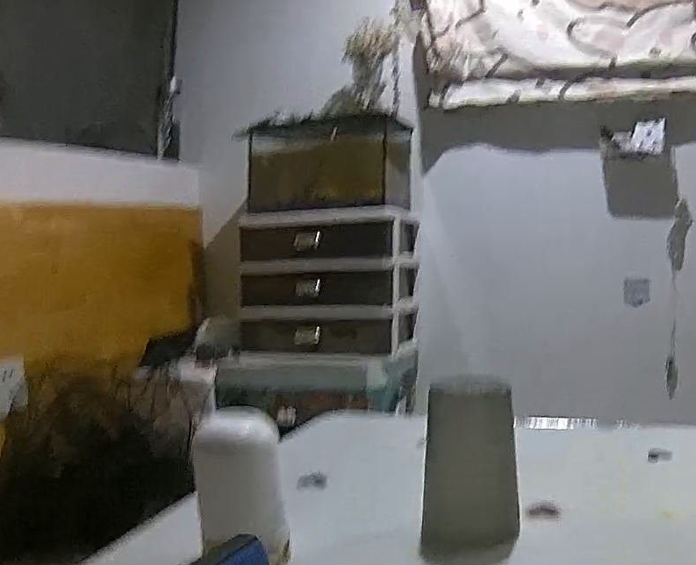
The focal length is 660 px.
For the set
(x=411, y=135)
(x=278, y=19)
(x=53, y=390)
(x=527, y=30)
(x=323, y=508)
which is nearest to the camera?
(x=323, y=508)

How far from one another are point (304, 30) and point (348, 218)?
1.837ft

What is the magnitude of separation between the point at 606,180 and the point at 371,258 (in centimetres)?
50.0

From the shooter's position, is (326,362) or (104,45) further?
(104,45)

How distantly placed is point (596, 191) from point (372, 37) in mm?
561

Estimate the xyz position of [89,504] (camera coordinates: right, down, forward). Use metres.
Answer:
(-0.404, 0.311, 0.891)

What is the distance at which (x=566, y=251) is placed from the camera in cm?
127.6

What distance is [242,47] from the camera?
5.058ft

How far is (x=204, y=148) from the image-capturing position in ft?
5.200

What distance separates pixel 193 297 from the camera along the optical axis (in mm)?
1543

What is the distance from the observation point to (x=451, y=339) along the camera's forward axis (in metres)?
1.375

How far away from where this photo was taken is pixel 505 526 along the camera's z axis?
437mm

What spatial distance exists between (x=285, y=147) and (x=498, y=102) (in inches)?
17.23

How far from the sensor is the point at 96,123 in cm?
133.2

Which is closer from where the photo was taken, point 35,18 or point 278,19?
point 35,18

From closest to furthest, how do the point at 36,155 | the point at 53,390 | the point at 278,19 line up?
the point at 53,390 < the point at 36,155 < the point at 278,19

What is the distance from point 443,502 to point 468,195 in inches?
38.97

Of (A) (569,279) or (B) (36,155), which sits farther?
(A) (569,279)

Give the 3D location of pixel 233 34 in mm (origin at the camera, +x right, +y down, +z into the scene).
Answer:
(-306, -625, 1550)

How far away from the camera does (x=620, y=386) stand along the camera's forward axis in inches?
48.82

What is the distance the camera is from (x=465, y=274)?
1.360 metres

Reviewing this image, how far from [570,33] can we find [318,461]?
1.019 metres

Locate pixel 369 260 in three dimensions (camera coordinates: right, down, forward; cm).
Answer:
(4.0, -4.1, 120.7)
